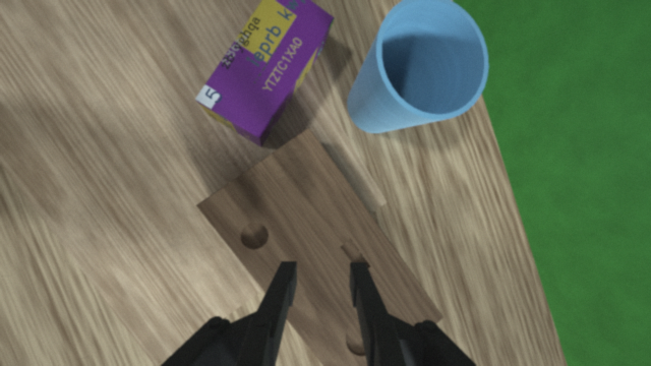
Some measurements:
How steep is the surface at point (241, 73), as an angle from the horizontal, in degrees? 0
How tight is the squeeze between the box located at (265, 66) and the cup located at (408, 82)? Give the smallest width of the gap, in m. 0.03
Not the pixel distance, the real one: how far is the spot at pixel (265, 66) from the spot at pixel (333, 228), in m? 0.11
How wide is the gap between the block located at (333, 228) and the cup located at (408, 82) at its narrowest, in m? 0.04
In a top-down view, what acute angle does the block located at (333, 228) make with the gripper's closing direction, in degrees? 53
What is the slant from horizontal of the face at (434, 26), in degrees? 83
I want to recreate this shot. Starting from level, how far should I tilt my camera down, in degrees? 78
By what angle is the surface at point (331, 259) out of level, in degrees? 0
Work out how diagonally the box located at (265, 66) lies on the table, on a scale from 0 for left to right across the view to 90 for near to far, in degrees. 60
